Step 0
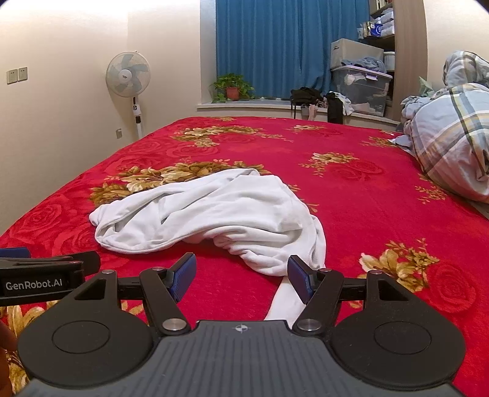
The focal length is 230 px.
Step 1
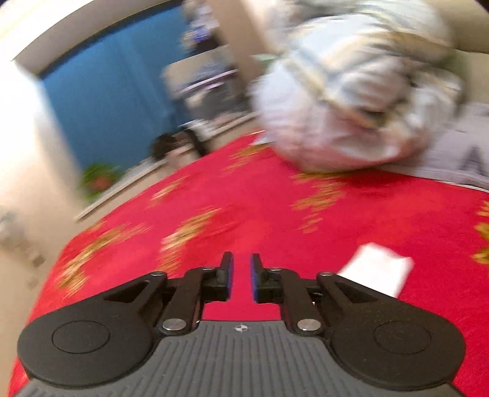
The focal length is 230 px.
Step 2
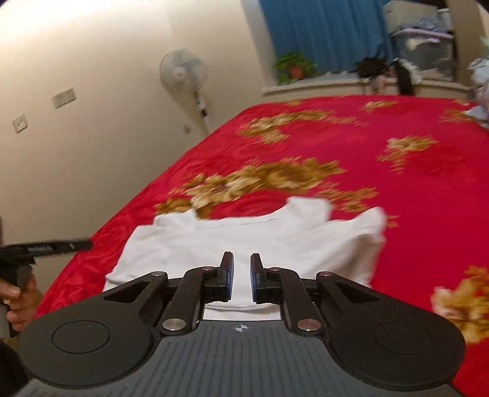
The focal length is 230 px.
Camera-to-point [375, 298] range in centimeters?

Estimated at 6.5 centimetres.

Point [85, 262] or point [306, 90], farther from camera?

Point [306, 90], by depth.

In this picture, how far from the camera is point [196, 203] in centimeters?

It's about 62.4 centimetres away.

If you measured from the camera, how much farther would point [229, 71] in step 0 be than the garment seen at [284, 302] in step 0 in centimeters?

210.0 centimetres behind.

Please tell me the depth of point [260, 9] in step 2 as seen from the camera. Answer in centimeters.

Maybe 183.5 centimetres.

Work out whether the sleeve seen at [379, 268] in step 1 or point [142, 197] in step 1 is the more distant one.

Point [142, 197] in step 1.

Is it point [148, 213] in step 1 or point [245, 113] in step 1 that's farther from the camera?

It's point [245, 113] in step 1.

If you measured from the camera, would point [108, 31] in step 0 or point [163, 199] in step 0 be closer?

Going with point [163, 199] in step 0.

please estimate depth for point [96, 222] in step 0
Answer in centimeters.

Close to 41.6 centimetres.

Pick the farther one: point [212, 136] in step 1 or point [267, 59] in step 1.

Point [212, 136] in step 1 is further away.

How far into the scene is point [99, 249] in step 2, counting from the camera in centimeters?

Its depth is about 55.2 centimetres.

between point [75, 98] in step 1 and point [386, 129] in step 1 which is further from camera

Point [75, 98] in step 1, it's more distant.

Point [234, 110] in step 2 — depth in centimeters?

Roughly 211.1 centimetres from the viewpoint.

